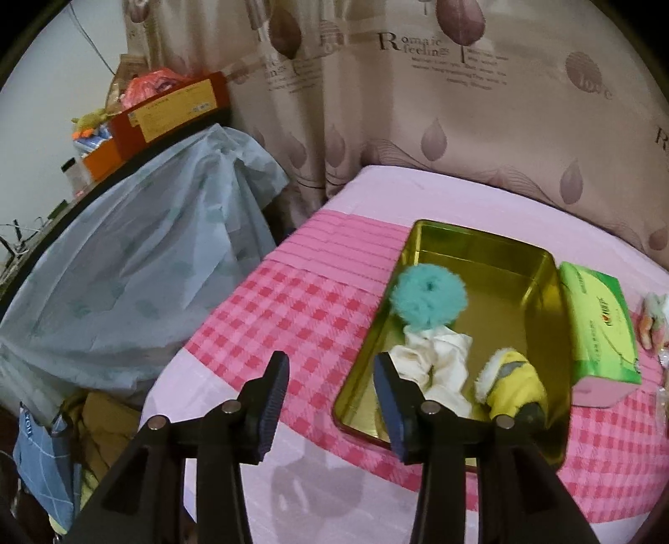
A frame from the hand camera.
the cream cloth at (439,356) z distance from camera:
0.173 metres.
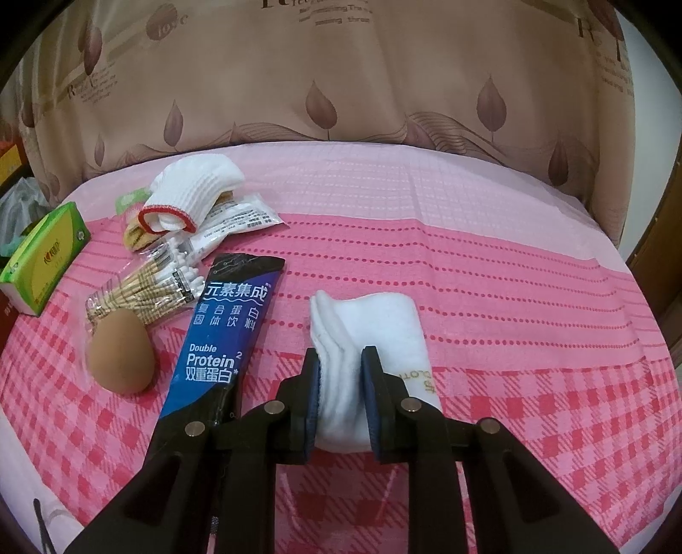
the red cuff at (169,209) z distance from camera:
0.158 metres.
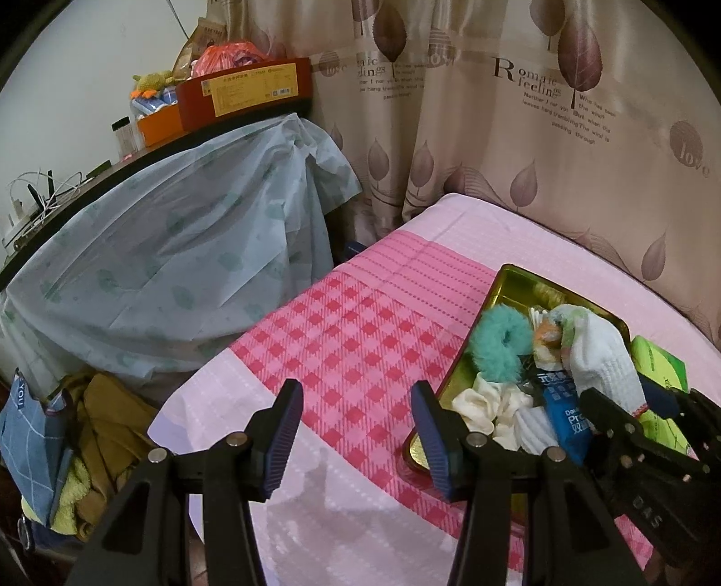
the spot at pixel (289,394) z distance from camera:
0.102 metres.
